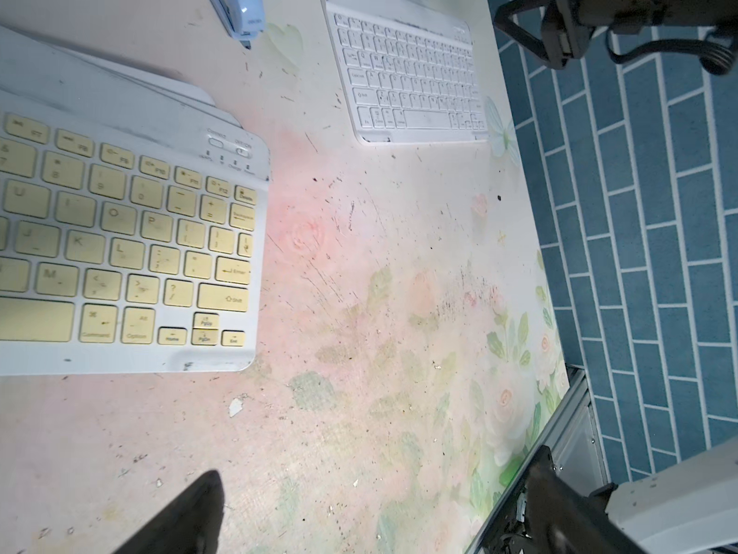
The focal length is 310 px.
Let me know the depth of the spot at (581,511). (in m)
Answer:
0.070
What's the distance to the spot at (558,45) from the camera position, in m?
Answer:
0.264
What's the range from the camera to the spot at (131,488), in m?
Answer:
0.187
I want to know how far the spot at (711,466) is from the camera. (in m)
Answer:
0.264
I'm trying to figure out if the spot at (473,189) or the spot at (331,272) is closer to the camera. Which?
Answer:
spot at (331,272)
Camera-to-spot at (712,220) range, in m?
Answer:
0.425
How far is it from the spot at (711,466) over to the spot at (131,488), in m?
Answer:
0.465
